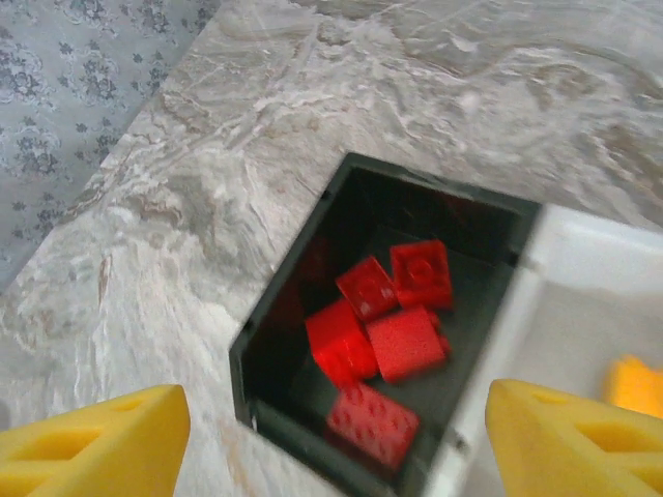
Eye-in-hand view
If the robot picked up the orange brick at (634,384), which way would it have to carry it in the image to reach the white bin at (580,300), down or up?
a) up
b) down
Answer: a)
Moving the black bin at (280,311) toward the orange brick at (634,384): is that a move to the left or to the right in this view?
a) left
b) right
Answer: b)
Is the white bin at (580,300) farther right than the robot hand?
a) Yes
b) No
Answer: a)
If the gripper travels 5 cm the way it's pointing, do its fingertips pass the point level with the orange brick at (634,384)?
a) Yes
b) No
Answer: b)
